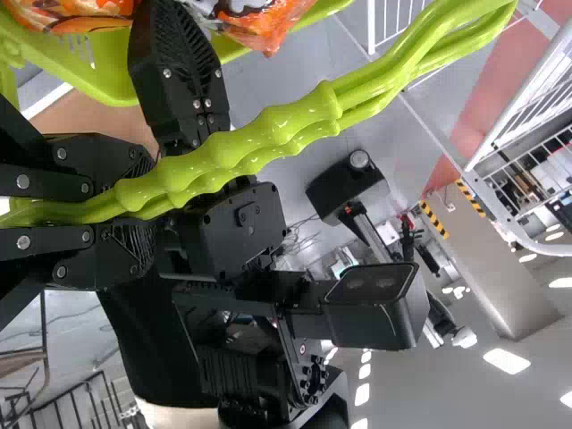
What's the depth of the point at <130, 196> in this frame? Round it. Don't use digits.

Five inches.

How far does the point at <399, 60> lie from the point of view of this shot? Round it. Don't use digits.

Five inches.

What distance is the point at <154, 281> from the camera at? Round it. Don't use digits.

Twenty-nine inches.

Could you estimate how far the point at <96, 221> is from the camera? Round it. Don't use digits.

Five inches.

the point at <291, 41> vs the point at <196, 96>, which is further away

The point at <291, 41>.

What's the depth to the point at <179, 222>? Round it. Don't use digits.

Eight inches.

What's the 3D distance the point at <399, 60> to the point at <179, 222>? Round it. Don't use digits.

Five inches.

